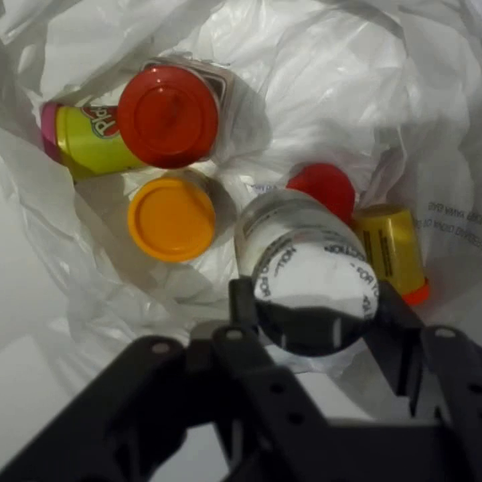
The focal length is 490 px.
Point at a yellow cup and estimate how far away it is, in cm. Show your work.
Location: (84, 144)
Edge pixels: (85, 107), (97, 175)
Apparent size = √((97 - 85)² + (175 - 107)²) = 69 px
Actual size ≈ 3.9 cm
Depth = focal length × actual size / apparent size = 490 × 3.9 / 69 = 27.7 cm
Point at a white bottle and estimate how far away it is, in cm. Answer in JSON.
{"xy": [298, 248], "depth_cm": 15.1}
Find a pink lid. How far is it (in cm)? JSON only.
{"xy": [51, 108], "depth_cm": 28.1}
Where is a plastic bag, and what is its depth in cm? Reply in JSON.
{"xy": [378, 88], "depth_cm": 29.3}
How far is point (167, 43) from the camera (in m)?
0.284
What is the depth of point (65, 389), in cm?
40.6
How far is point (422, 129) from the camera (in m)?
0.277
